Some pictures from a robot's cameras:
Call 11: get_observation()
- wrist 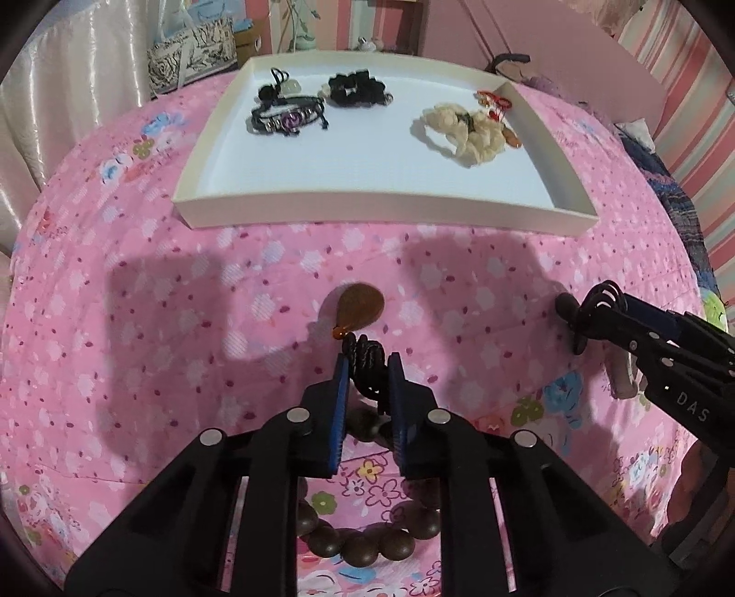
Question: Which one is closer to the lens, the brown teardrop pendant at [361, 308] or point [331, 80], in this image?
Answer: the brown teardrop pendant at [361, 308]

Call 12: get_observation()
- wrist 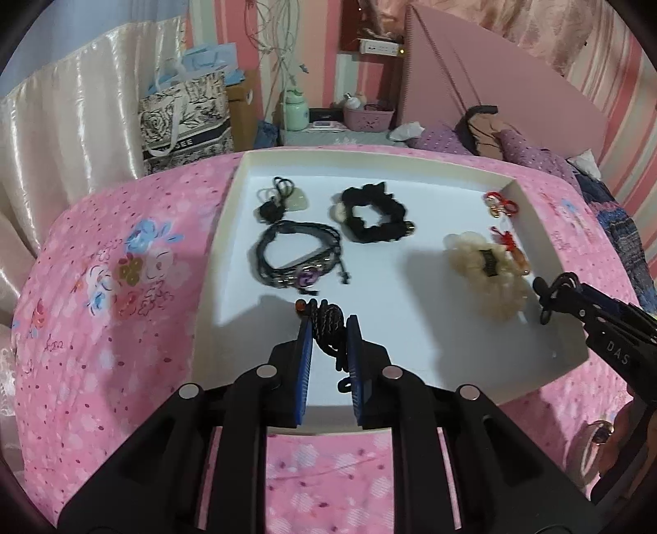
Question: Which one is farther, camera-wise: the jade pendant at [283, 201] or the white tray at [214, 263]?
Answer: the jade pendant

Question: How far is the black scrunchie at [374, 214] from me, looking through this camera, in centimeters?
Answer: 23.4cm

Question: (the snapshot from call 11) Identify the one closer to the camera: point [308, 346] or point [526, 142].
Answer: point [308, 346]

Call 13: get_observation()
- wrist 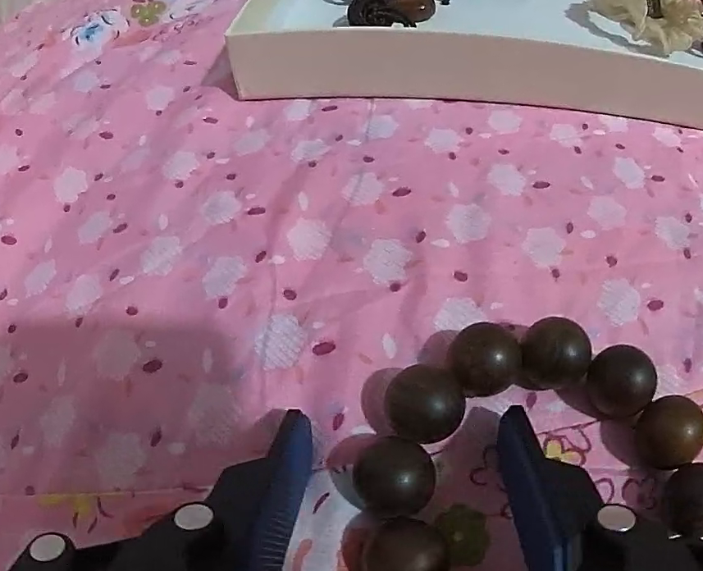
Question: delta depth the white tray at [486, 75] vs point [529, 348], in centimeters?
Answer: 7.0cm

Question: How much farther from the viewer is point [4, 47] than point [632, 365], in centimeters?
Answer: 18.8cm

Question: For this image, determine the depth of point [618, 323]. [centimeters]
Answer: 13.5cm

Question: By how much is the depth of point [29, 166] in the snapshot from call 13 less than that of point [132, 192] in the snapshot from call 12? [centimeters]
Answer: 4.4cm

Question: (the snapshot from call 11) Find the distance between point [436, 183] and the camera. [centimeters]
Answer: 20.6cm

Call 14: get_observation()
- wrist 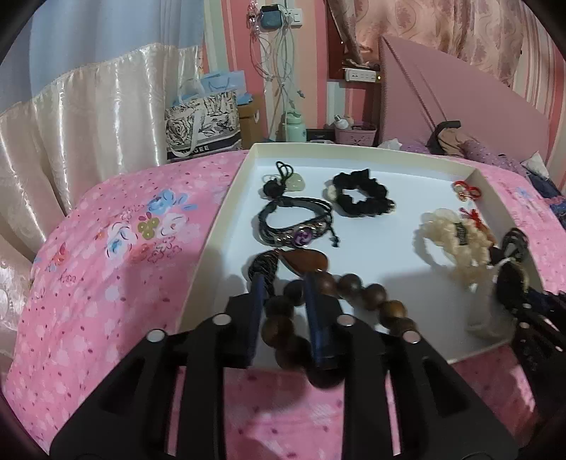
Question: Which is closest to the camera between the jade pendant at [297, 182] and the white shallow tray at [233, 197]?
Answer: the white shallow tray

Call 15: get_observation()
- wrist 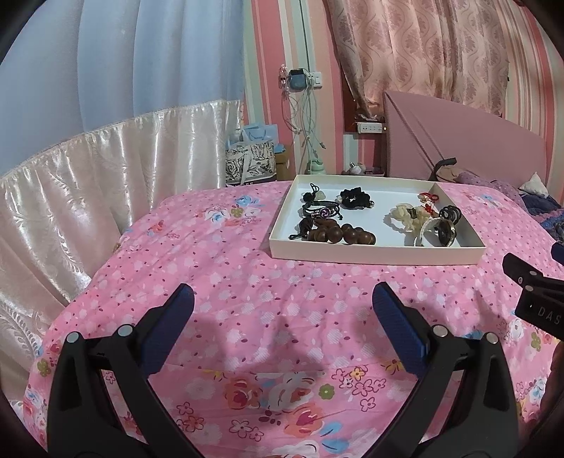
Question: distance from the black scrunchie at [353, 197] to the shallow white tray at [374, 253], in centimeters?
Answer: 19.1cm

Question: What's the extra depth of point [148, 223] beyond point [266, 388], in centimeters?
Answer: 25.8cm

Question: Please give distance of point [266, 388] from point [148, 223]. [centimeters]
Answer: 40.4cm

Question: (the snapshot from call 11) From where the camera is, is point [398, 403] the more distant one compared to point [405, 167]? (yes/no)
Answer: no

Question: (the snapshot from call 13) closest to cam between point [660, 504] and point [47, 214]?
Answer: point [660, 504]

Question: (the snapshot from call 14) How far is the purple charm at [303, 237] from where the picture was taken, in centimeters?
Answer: 17.8cm

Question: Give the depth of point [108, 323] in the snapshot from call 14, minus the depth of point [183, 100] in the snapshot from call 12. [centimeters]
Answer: -29.7cm

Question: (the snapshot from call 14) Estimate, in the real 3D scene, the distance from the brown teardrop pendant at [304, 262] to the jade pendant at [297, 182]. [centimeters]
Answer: 10.5cm

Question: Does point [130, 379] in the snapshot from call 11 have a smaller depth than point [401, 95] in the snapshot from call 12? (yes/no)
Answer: yes

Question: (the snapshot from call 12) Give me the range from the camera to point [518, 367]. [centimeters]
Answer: 15.8cm

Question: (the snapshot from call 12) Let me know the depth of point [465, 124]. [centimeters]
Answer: 82.7cm

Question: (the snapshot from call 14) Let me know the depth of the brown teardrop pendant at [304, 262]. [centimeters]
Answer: 16.5cm

